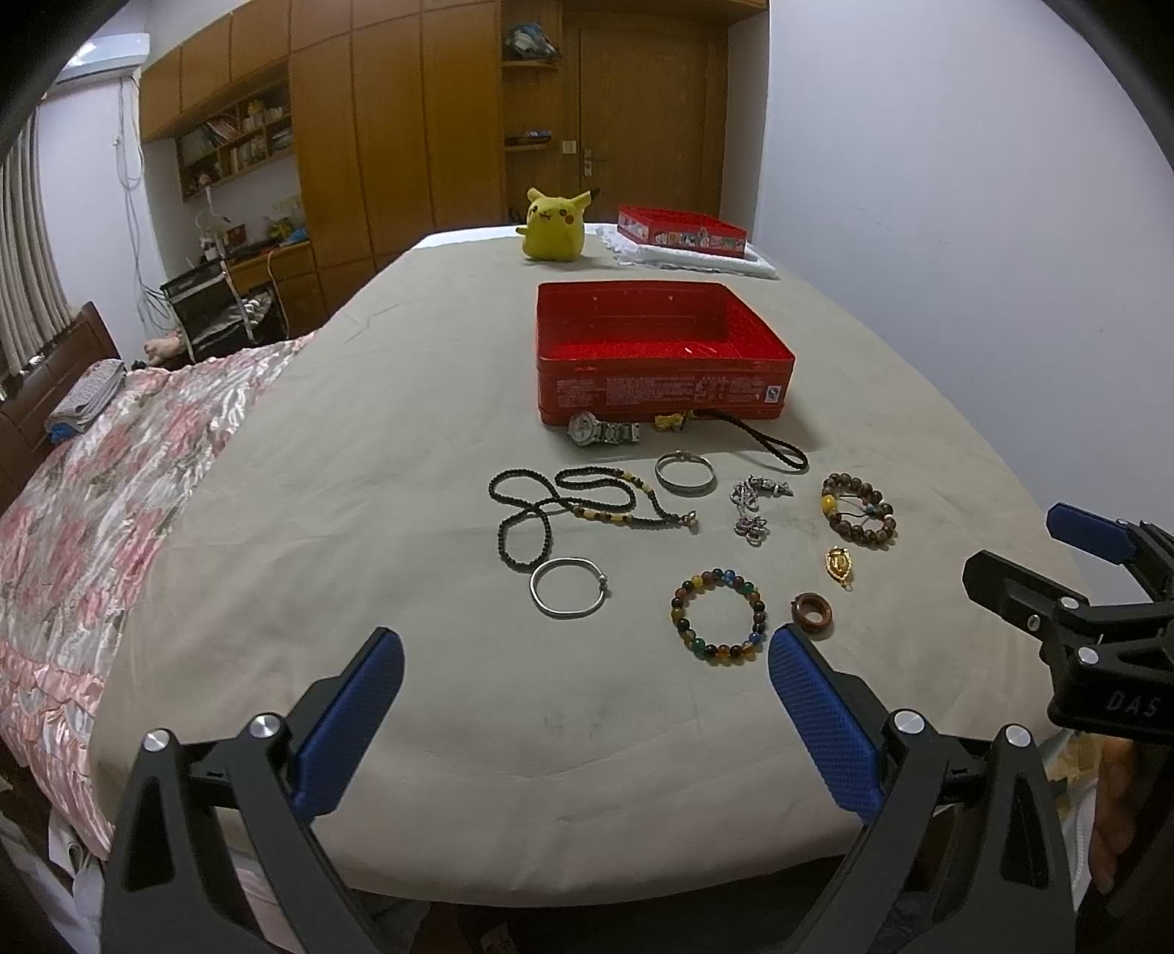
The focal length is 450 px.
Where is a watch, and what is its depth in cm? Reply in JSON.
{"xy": [585, 428], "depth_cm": 38.6}
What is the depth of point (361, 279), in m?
2.054
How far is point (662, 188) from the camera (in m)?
2.361
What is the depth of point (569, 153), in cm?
214.6
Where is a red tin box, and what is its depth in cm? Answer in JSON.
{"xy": [695, 346], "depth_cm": 53.9}
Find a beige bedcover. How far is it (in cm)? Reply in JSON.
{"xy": [544, 759], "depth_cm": 20.5}
